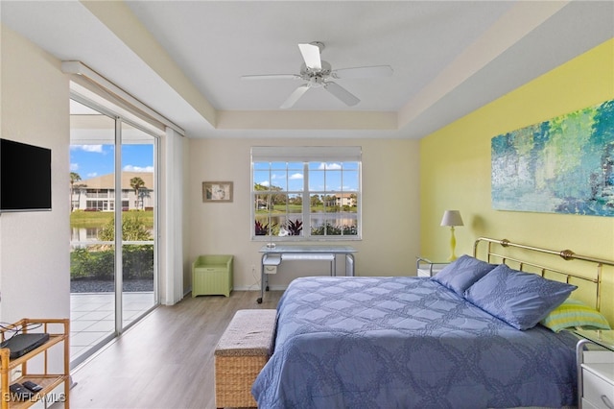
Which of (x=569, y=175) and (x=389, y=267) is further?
(x=389, y=267)

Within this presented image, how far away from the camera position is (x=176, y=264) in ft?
14.2

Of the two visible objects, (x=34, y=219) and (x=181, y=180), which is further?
(x=181, y=180)

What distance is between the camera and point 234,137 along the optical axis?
16.1 feet

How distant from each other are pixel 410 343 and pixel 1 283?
2.46 metres

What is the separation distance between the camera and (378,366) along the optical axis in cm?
172

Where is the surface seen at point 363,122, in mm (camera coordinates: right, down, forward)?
(831, -1215, 4465)

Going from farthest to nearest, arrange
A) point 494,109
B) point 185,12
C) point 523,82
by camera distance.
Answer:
point 494,109 > point 523,82 > point 185,12

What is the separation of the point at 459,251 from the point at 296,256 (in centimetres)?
225

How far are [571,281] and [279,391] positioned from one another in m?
2.28

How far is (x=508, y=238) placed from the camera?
2.96 meters

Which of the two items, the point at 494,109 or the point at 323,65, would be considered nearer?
the point at 323,65

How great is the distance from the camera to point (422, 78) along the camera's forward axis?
3229 millimetres

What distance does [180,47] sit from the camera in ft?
8.45

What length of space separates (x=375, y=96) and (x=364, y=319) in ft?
9.10

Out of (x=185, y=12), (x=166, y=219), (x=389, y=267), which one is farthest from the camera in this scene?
(x=389, y=267)

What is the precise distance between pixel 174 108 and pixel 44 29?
161cm

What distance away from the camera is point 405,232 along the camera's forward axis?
5.05 m

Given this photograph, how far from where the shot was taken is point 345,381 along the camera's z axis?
1707 mm

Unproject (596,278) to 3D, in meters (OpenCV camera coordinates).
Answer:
(1.99, 0.51, 2.07)

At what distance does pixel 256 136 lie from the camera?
15.9ft

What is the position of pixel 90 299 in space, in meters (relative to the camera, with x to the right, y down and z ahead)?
(-2.36, 1.03, 3.29)

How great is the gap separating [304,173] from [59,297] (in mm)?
3577
